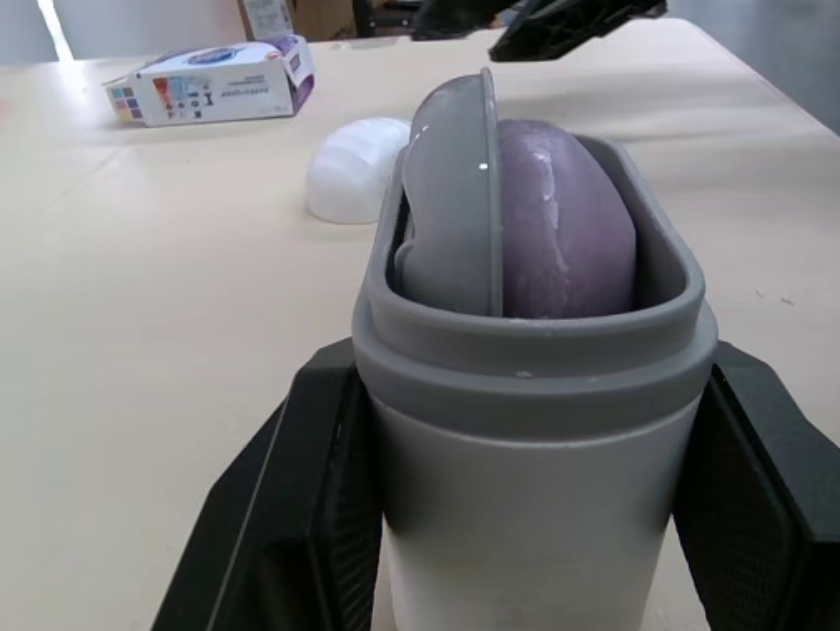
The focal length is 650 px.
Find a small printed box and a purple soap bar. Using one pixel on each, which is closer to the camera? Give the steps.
Small printed box: pixel (243, 80), depth ~ 39.9 cm
Purple soap bar: pixel (568, 223), depth ~ 7.3 cm
Depths: 7.3 < 39.9
Closer: purple soap bar
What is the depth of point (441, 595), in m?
0.08
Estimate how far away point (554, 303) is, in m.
0.07
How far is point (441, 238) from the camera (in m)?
0.07
